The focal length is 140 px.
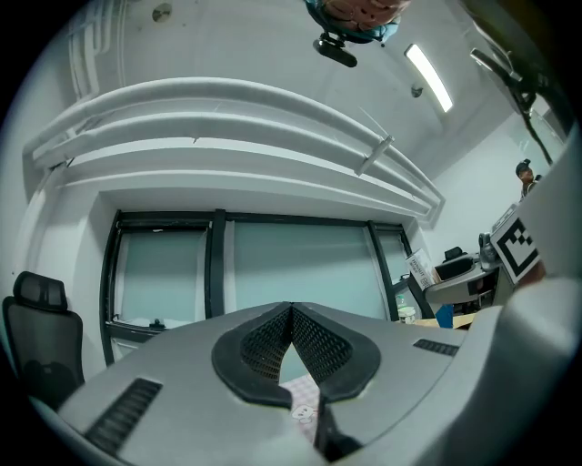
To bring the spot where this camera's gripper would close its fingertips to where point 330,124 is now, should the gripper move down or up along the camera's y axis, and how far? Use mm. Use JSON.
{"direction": "up", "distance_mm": 701}

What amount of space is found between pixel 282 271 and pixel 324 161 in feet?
3.205

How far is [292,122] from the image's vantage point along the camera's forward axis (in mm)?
738

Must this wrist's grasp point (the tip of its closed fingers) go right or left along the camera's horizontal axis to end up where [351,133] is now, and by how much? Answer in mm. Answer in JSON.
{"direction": "right", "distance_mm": 380}

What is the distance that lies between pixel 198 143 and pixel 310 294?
1391 mm

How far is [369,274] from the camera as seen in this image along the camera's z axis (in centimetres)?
141.9

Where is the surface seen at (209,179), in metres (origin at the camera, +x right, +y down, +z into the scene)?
(-0.536, -0.350, 0.786)

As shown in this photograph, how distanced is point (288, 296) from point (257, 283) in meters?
0.264

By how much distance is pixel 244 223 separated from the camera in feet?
3.679

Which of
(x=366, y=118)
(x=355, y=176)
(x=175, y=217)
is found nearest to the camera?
(x=175, y=217)

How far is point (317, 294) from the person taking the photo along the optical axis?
1.115 m

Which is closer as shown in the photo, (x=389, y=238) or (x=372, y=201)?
(x=372, y=201)

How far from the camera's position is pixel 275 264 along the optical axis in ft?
3.570

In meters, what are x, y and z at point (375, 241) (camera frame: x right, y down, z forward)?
(1.046, 0.106, 1.562)

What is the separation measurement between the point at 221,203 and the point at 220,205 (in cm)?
3.0

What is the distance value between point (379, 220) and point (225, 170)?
6.298ft

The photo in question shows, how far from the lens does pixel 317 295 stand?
1.111 m

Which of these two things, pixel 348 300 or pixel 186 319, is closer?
pixel 186 319

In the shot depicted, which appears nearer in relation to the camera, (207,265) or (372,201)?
(207,265)

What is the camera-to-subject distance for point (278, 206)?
1.087m

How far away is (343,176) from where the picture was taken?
1147 millimetres

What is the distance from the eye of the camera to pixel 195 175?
0.761 m

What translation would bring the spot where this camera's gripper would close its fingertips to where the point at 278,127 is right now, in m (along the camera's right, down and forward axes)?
(-0.084, -0.674, 0.579)

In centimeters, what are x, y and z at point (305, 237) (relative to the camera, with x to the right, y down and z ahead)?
(12.8, 3.7, 128.9)

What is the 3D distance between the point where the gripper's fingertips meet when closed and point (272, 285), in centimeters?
98.2

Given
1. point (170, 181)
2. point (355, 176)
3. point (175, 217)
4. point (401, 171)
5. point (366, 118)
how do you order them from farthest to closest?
point (366, 118) > point (401, 171) > point (355, 176) > point (175, 217) > point (170, 181)

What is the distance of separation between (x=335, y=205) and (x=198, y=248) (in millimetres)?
1185
